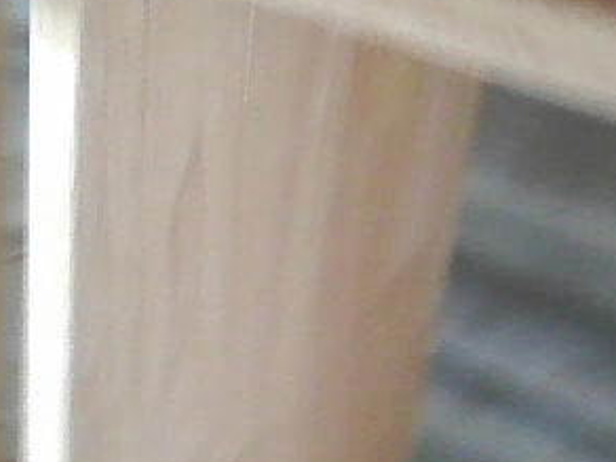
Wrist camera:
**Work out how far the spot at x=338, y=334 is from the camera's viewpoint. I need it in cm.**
Approximately 48.9 cm

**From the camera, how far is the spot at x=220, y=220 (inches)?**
Approximately 14.0 in

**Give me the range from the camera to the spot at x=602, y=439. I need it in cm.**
Approximately 68.7 cm

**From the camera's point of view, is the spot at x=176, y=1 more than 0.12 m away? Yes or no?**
Yes

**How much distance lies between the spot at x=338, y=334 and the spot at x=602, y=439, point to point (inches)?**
Approximately 10.9 in

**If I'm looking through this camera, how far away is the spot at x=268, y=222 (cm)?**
Approximately 39.0 cm

